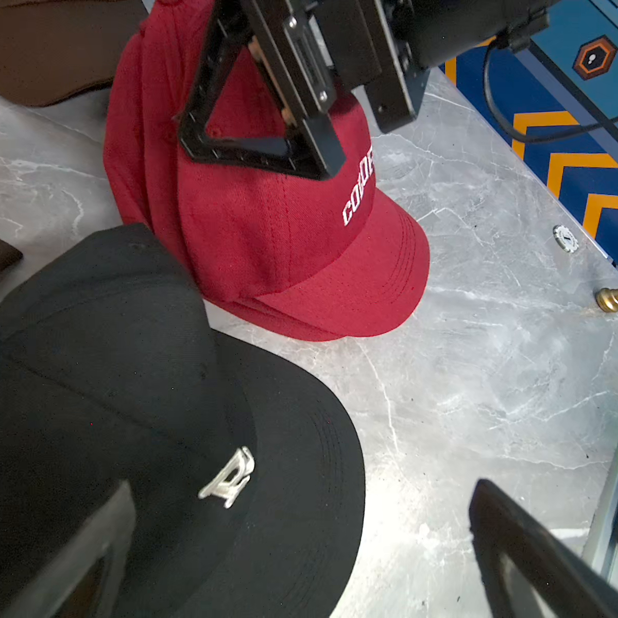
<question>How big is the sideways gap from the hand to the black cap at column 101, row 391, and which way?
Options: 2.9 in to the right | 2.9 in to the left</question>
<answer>2.9 in to the left</answer>
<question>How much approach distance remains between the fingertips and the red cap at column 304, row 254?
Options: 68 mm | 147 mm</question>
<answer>147 mm</answer>
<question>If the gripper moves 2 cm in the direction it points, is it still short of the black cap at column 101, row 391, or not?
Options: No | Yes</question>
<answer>Yes</answer>
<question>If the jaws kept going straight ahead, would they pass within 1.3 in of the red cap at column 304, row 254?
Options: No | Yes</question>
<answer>Yes</answer>
